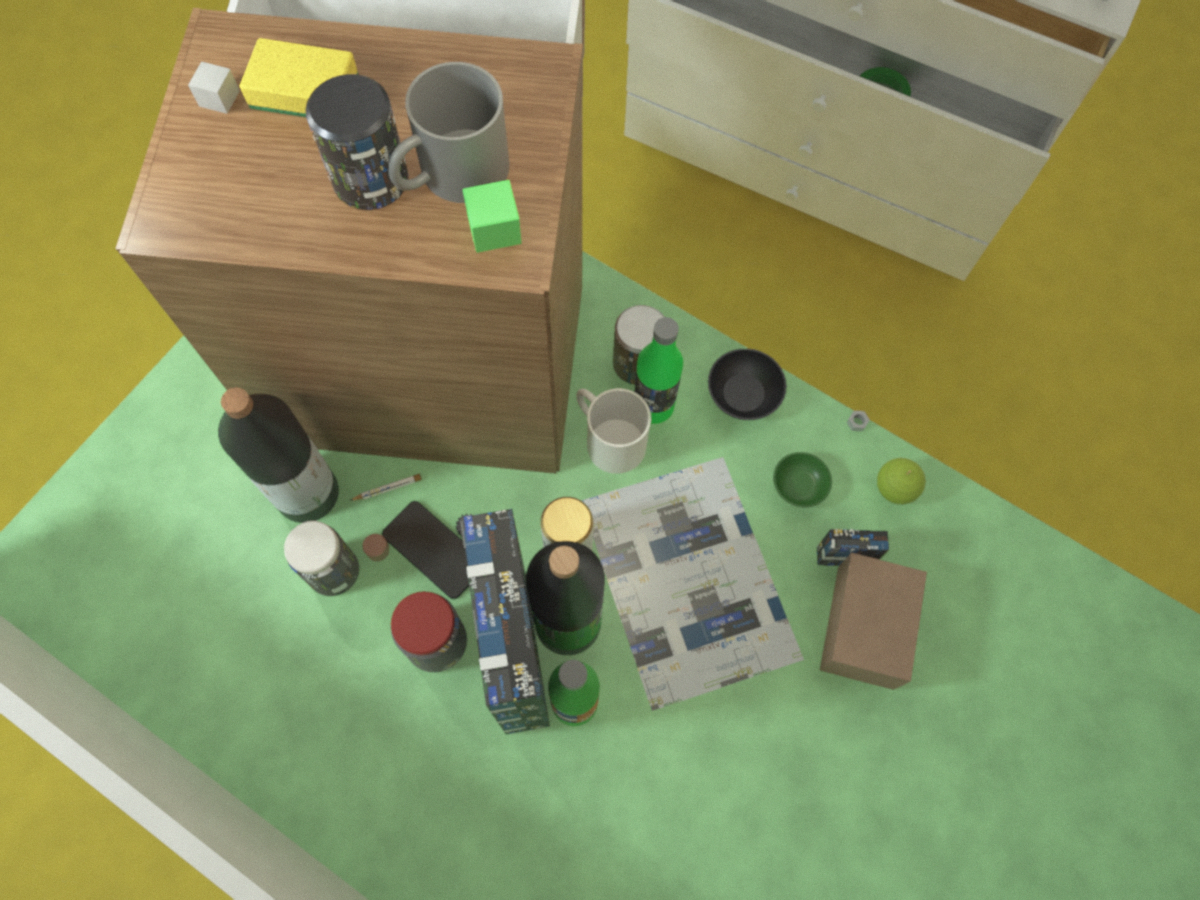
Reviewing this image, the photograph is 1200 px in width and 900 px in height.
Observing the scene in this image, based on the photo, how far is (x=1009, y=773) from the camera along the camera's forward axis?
4.179ft

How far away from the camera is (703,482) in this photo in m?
1.408

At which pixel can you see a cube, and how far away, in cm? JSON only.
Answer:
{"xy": [214, 87], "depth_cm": 99.2}

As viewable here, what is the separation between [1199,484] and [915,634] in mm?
1395

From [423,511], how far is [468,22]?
24.48 inches

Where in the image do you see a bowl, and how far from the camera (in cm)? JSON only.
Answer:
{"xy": [802, 479], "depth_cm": 140.8}

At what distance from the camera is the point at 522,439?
1.300 metres

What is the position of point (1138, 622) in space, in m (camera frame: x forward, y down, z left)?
(1.346, 0.229, -0.715)

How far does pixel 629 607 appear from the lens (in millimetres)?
1342

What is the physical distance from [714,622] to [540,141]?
0.660 meters

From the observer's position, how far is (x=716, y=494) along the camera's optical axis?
4.598 feet

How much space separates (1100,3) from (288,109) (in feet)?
4.760

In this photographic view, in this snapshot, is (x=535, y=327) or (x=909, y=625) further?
(x=909, y=625)

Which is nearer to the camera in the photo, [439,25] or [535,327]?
[535,327]

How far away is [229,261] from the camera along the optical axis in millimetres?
956

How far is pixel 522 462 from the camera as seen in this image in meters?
1.380

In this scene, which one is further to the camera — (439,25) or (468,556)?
(439,25)

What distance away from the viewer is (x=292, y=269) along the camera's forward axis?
954 millimetres

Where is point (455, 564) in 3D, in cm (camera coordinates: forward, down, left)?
(135.1, 15.3, 19.3)
